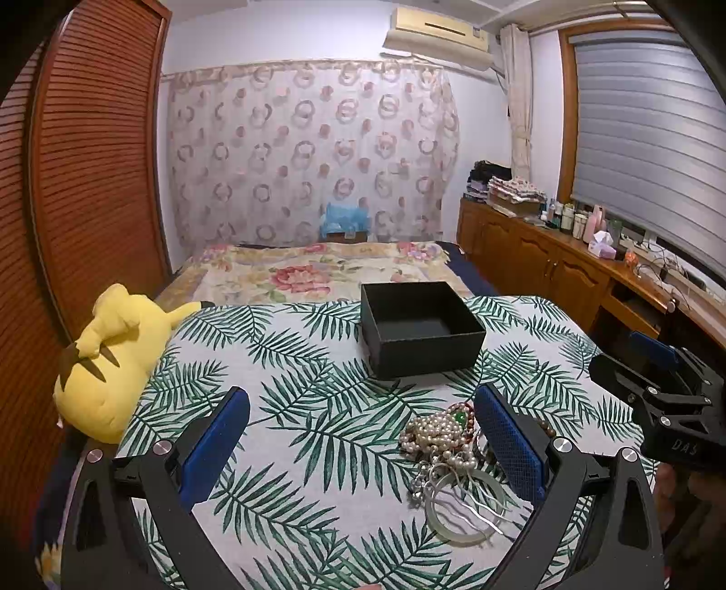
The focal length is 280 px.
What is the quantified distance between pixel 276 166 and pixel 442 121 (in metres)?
1.351

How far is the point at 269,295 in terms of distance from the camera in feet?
3.423

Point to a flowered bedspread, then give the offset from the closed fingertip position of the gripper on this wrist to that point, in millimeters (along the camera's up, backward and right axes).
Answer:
(318, 268), offset (225, -1151, -208)

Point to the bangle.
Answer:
[468, 508]

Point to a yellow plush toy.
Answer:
(109, 359)

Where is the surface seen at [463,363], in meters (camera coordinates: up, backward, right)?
(-0.066, -0.320, 0.122)

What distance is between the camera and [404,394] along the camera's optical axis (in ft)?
0.963

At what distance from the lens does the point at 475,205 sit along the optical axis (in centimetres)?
199.8

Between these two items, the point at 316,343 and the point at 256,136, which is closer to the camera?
the point at 316,343

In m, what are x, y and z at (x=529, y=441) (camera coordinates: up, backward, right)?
(-0.041, -0.068, 0.051)

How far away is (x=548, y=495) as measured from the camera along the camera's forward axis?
0.147 ft

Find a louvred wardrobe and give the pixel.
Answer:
(91, 159)

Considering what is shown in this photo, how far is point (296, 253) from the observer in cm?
142.5

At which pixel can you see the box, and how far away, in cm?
(420, 329), 39.3 cm

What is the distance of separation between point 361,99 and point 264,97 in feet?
2.384

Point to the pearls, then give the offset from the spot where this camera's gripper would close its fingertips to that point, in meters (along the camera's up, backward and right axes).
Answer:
[438, 436], offset (-0.077, -0.091, 0.067)

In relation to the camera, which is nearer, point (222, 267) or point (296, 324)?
point (296, 324)

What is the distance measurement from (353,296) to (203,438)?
0.993 m

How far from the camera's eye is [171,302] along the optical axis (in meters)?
0.837

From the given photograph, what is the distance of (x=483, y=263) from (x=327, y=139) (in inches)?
59.48

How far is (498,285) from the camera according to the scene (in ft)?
5.966

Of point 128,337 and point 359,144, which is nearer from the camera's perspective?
point 128,337

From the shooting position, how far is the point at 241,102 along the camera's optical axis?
1496mm
